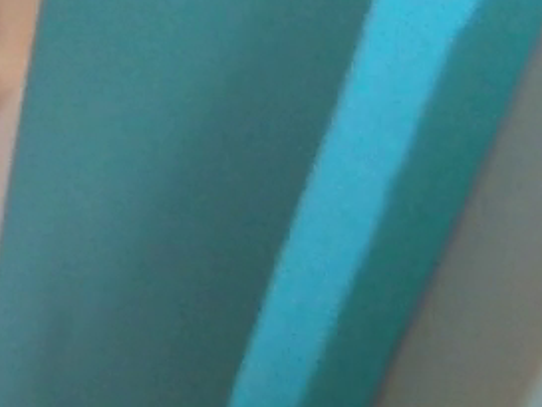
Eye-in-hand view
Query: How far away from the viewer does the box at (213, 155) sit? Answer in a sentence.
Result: It's roughly 13.1 cm from the lens.
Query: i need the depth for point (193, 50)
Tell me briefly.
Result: Estimated at 13.5 cm.
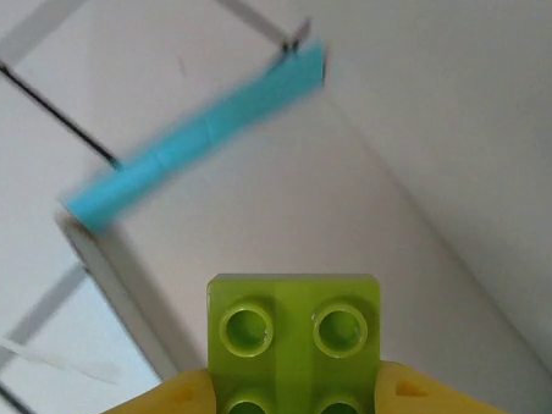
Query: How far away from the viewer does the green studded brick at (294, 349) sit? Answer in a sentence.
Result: It's roughly 8.2 cm from the lens.
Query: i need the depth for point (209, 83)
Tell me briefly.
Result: Estimated at 23.6 cm.
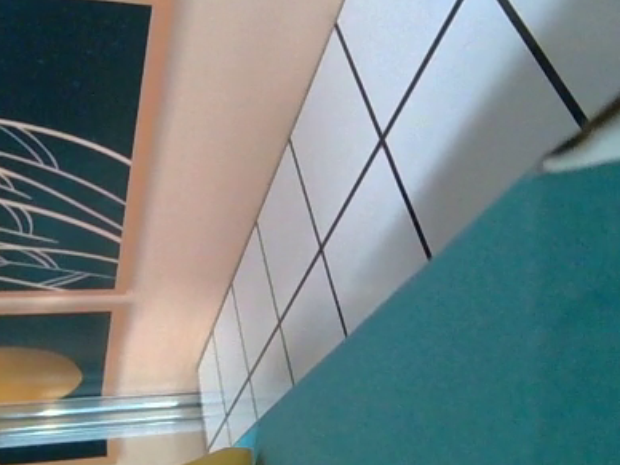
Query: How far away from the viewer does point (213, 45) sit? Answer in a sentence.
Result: It's roughly 38.5 cm from the lens.
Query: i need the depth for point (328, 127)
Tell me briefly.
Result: Estimated at 40.2 cm.
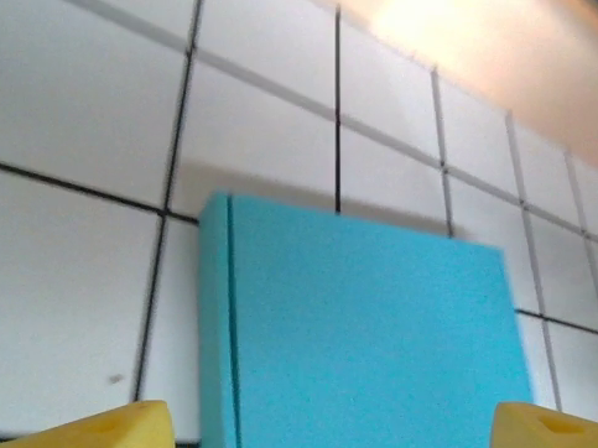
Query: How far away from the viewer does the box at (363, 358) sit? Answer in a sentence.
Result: It's roughly 22.6 cm from the lens.
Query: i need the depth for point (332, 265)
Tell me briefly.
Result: Estimated at 23.8 cm.
